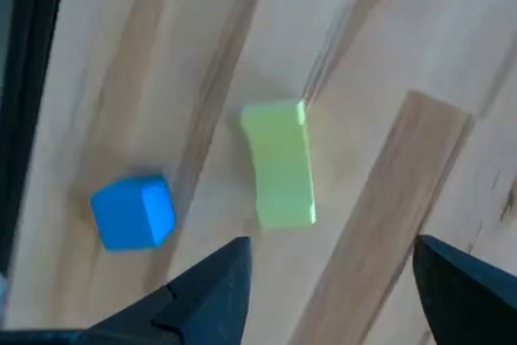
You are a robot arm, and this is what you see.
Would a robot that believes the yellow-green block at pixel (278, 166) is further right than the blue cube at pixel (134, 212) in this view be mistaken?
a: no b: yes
a: no
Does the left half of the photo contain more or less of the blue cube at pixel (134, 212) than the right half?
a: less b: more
b: more
